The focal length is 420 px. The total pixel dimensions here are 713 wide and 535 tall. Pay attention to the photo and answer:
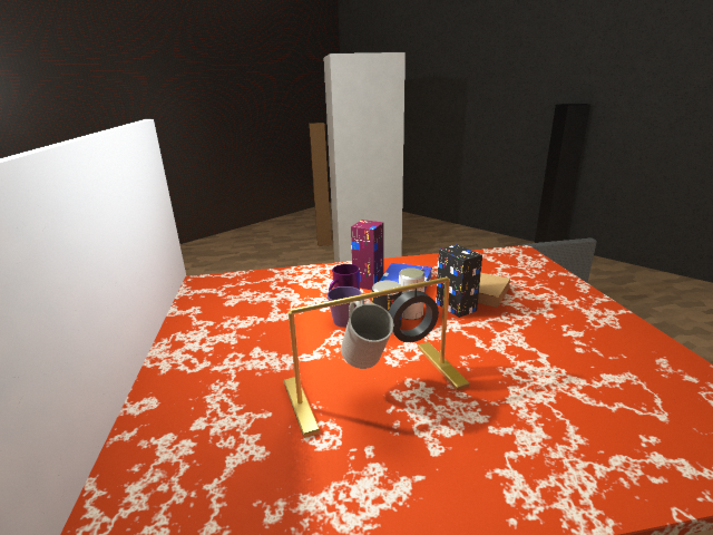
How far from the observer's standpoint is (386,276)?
1265 mm

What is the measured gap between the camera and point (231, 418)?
0.788 m

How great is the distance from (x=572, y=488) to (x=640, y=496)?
0.094 meters

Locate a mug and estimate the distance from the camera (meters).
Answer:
(369, 328), 0.835 meters

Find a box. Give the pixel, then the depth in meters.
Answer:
[368, 251], 1.205 meters

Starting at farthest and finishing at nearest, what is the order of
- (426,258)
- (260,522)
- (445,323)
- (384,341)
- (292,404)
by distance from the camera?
1. (426,258)
2. (445,323)
3. (292,404)
4. (384,341)
5. (260,522)

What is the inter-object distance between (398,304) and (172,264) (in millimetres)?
763

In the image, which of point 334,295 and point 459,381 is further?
point 334,295

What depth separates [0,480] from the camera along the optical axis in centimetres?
48.9

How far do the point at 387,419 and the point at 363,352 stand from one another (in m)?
0.135

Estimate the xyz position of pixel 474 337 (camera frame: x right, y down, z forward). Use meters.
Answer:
(0.282, 0.167, 1.012)

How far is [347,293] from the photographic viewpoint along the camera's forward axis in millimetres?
1105

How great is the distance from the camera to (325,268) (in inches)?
55.58

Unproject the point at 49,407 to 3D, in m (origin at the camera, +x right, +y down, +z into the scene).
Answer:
(-0.433, 0.197, 0.594)

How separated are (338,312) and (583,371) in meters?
0.556

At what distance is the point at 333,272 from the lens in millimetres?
1129

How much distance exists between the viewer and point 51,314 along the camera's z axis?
62.0cm

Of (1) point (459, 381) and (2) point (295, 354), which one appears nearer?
(2) point (295, 354)

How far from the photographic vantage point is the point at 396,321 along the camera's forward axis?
32.20 inches
